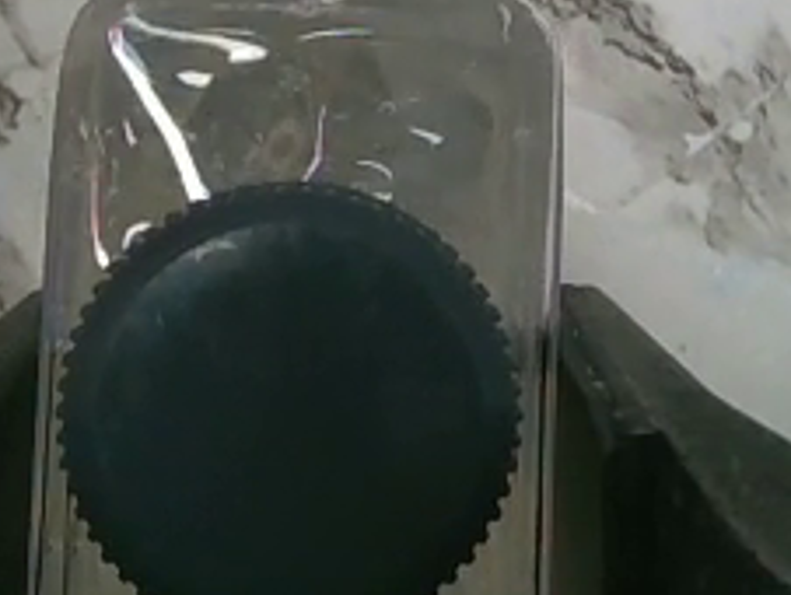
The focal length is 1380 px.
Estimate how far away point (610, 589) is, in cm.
11.1
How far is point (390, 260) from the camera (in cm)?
10.3
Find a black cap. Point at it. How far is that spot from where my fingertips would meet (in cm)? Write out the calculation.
Where the fingertips would meet: pixel (307, 305), depth ≈ 14.9 cm
Black cap: pixel (288, 390), depth ≈ 10.3 cm
Ahead = object depth - fingertip depth = 10.3 - 14.9 = -4.6 cm
Right of the fingertips ≈ 0.1 cm
Down from the fingertips ≈ 0.1 cm
Distance = sqrt(ahead^2 + right^2 + down^2) = sqrt((-4.6)^2 + 0.1^2 + 0.1^2) = 4.6 cm
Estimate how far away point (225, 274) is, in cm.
10.3
